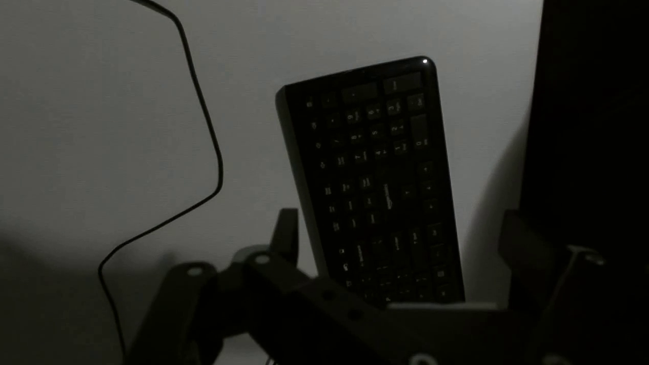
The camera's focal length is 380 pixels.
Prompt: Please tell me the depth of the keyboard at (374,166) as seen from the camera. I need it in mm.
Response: 361 millimetres.

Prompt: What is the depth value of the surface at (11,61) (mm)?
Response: 361 millimetres.

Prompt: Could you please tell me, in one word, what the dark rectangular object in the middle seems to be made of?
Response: Plastic

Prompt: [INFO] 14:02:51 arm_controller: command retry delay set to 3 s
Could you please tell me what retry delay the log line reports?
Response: The log line reports a retry delay of 3 s.

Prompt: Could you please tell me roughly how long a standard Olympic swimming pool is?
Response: A standard Olympic swimming pool is 50 metres long.

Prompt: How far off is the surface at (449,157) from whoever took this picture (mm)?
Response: 375 millimetres.

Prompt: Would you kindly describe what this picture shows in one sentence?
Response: In a dimly lit view, a black keyboard lies at an angle on a pale surface with a thin dark cable to its left, while dark gripper parts show along the bottom.

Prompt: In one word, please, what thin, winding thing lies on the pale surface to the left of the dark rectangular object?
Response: Cable

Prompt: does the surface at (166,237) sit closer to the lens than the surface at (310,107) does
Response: No.

